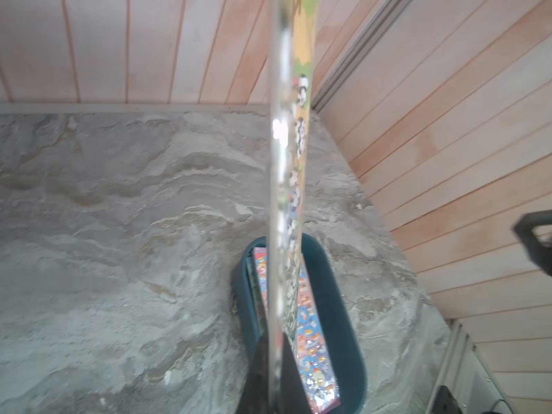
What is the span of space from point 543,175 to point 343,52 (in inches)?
20.23

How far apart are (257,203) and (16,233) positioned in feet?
1.056

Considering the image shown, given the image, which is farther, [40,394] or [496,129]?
[496,129]

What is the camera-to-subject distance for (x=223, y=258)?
36.5 centimetres

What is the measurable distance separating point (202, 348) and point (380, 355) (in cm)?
34.8

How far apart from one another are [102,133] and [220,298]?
0.294 meters

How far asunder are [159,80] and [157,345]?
0.399 m

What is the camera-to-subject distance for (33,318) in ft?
0.755

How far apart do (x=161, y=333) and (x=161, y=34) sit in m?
0.405

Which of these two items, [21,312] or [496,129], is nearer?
[21,312]

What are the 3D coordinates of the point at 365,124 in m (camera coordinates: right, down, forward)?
(0.262, -0.225, 0.688)

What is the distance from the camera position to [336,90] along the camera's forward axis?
2.326 ft

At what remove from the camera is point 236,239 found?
0.390 metres

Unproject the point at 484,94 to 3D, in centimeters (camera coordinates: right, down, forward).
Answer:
(45.1, -22.7, 51.1)

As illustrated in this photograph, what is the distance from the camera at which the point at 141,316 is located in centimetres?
27.8

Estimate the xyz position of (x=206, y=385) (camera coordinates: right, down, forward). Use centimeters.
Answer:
(-8.6, 20.7, 28.2)

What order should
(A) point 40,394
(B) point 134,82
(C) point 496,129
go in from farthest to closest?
(C) point 496,129 → (B) point 134,82 → (A) point 40,394

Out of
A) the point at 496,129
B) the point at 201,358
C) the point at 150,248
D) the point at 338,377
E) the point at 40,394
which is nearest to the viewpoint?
the point at 40,394

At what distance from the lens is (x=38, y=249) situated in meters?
0.255

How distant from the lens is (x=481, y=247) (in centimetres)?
57.7

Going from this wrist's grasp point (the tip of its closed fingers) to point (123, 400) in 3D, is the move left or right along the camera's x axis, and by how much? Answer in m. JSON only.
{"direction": "left", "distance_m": 0.160}

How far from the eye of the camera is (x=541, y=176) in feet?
1.593

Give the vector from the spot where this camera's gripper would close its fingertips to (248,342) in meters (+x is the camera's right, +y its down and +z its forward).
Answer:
(-0.035, 0.119, 0.215)

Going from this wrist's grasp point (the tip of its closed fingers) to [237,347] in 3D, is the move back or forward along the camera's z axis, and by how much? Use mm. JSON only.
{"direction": "forward", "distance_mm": 225}

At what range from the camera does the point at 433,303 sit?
677 millimetres

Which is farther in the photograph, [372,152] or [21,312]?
[372,152]

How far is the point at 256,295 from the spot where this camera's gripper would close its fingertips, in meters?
0.233
